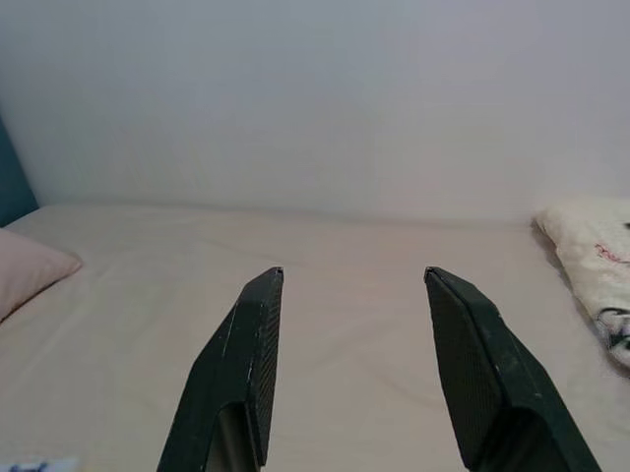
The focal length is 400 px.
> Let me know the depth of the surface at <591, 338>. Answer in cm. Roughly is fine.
Roughly 58 cm.
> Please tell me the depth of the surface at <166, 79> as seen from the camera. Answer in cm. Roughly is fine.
Roughly 83 cm.
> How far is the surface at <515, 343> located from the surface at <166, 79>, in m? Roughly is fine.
Roughly 0.90 m.
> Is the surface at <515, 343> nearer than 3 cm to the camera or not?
No.
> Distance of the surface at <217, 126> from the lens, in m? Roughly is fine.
Roughly 0.85 m.
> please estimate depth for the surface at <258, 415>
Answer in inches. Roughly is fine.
Roughly 3 in.
